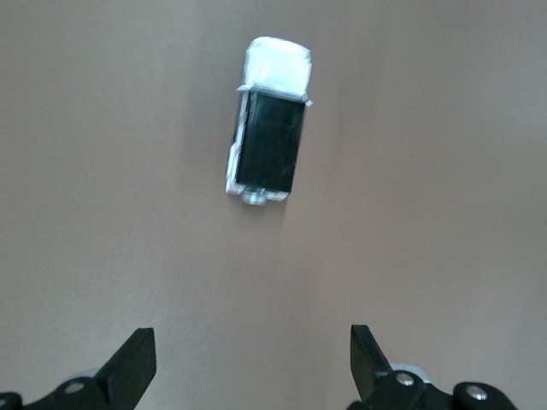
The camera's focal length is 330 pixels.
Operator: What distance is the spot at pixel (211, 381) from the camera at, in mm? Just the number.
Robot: 300
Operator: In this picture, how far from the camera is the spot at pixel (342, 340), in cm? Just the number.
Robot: 32.2
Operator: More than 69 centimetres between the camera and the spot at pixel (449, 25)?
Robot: nope
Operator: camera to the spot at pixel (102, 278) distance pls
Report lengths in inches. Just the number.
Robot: 10.7
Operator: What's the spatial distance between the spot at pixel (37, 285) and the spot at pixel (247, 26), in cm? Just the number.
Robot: 27.1
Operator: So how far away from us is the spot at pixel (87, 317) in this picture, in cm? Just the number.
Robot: 27.3
